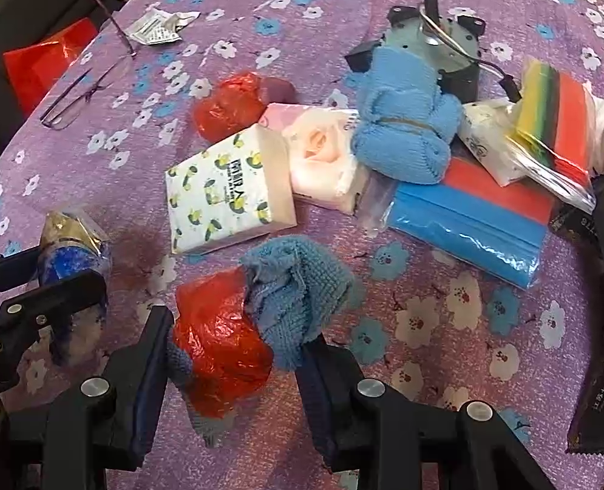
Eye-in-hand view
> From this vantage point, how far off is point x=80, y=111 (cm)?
33.4
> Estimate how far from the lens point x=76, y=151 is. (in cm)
30.5
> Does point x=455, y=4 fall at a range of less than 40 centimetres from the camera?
yes
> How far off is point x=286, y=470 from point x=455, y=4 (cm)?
34.9
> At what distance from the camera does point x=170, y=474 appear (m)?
0.161
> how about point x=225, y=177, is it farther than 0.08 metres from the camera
yes
